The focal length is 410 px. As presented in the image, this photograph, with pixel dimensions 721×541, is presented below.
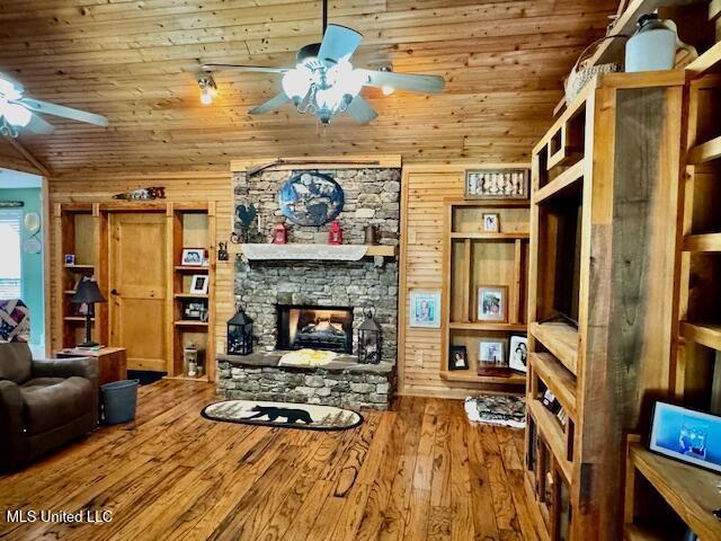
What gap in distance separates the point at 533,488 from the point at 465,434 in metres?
1.10

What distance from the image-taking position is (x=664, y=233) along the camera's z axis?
5.02 feet

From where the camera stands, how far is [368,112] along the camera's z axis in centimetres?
294

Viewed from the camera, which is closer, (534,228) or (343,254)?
(534,228)

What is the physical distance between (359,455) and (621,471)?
2087mm

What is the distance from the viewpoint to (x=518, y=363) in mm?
4500

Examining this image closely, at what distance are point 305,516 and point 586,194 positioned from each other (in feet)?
7.67

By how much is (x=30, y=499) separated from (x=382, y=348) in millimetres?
3198

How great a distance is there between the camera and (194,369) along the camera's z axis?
5324mm

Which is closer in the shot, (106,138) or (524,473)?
(524,473)

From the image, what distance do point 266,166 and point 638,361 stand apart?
14.0 feet

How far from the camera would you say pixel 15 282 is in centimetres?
706

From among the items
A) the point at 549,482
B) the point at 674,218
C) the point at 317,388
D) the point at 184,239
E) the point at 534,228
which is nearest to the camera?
the point at 674,218

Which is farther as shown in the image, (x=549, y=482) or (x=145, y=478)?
(x=145, y=478)

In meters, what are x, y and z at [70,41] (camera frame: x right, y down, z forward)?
(-2.49, -1.97, 3.51)

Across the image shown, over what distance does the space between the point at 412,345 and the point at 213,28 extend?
3.63m

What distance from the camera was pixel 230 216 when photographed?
519 centimetres

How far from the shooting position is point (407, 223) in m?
4.71

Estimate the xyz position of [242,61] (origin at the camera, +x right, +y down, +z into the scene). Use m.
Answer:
(-1.01, -1.79, 3.51)

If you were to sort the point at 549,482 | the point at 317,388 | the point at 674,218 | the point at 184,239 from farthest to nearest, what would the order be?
1. the point at 184,239
2. the point at 317,388
3. the point at 549,482
4. the point at 674,218

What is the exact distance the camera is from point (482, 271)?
15.4ft

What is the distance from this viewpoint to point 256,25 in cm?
320

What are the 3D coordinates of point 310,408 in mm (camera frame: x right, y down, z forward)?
(-521, 1434, 4254)
